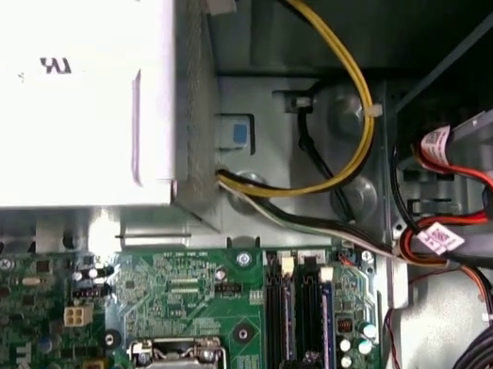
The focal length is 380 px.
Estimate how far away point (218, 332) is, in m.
0.21
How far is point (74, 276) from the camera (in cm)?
19.9
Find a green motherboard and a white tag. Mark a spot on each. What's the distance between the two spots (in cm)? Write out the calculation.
Green motherboard: at (98, 347), depth ≈ 20.8 cm
White tag: at (437, 238), depth ≈ 15.2 cm
Difference across the image ≈ 17.7 cm
Depth difference = 20.8 − 15.2 = 5.6 cm
Straight-line distance = √(difference across the image² + depth difference²) = √(17.7² + 5.6²) = 18.6 cm
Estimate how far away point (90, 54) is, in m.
0.08
